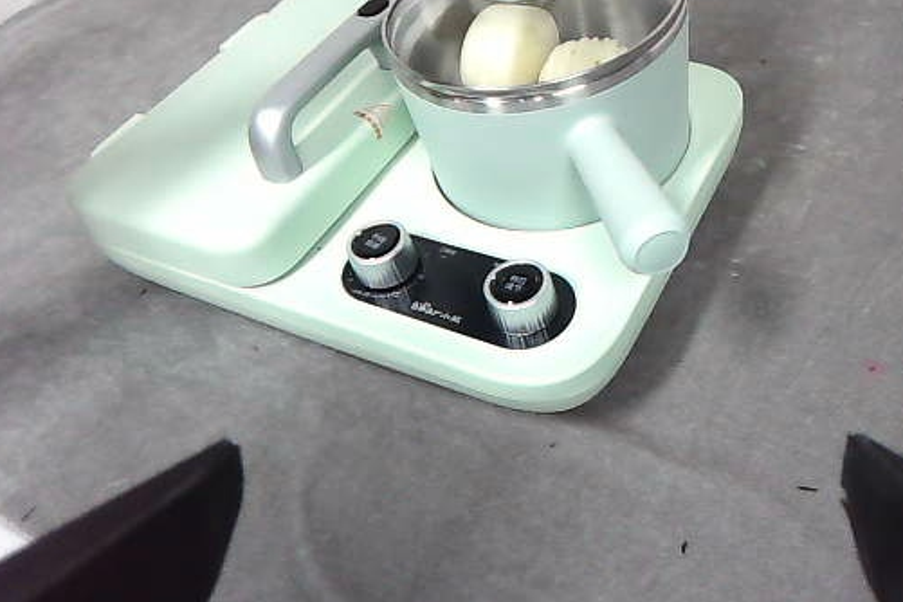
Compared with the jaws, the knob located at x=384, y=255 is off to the left.
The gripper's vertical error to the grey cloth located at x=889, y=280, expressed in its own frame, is 92 mm down.
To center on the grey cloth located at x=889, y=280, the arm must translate right.
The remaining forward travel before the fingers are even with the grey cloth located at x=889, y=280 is 301 mm.
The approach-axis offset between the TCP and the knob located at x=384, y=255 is 285 mm.
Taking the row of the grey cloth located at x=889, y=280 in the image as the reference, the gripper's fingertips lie below it.
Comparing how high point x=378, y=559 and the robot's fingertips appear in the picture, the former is lower.
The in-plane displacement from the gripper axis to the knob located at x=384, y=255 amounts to 80 mm left and 71 mm down.
